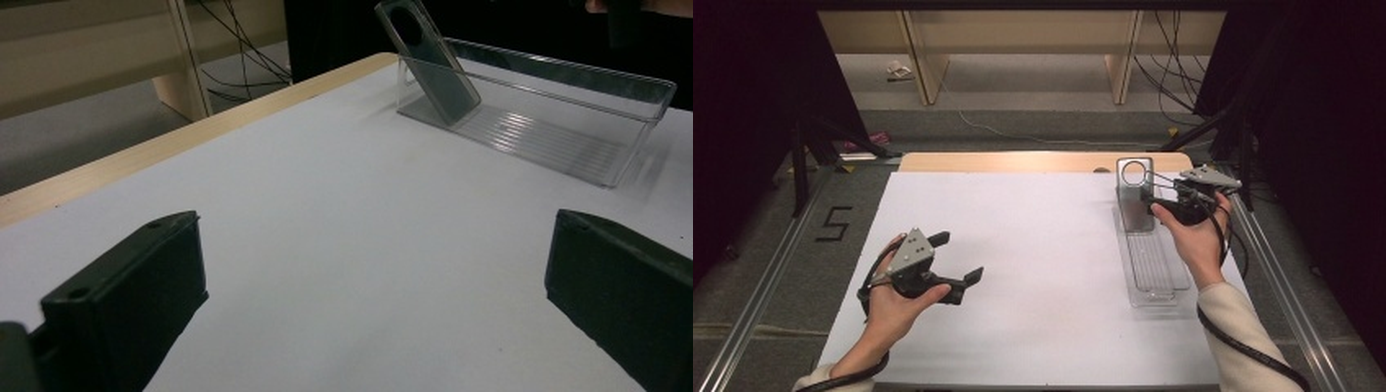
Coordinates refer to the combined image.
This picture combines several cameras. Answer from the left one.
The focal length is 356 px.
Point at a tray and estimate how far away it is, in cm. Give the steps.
Pixel: (557, 114)
Edges: (399, 87), (646, 135)
Span in pixels = sqrt((646 - 399)^2 + (135 - 87)^2) = 252 px
Actual span: about 24.6 cm
Depth = focal length * actual span / span in pixels = 356 * 24.6 / 252 = 34.8 cm
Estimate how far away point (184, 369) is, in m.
0.207
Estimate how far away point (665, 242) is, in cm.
27.8
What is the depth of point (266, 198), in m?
0.328
